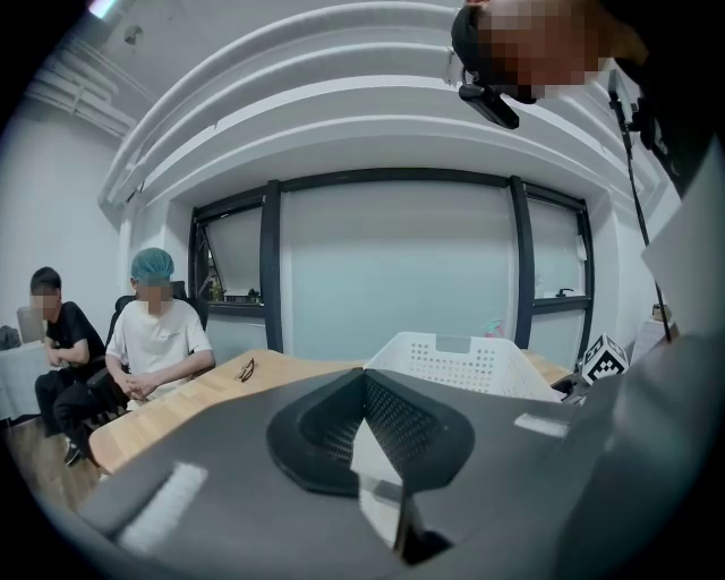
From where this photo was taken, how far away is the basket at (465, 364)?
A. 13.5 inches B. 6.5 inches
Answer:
A
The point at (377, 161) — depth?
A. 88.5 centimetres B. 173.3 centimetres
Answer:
A
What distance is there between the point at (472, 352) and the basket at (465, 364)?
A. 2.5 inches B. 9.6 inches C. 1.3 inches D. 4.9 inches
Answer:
C
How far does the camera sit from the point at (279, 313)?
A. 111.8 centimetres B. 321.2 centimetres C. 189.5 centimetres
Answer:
A
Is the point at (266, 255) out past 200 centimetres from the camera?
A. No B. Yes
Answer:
A
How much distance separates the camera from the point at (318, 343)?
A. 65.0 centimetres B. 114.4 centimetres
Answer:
B
